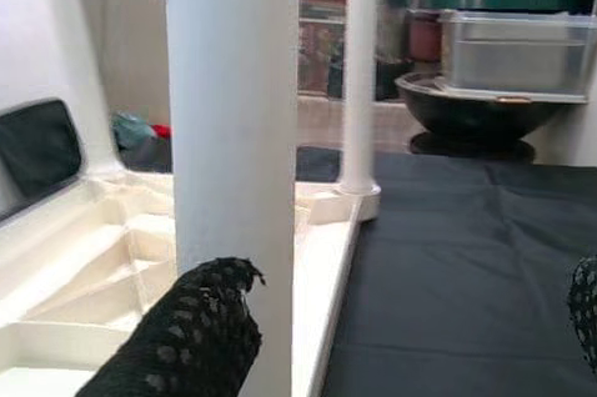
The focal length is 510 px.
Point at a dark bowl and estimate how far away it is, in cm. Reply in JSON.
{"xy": [491, 121], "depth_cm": 101.3}
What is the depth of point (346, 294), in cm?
49.2
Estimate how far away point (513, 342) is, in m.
0.432
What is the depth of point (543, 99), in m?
0.976
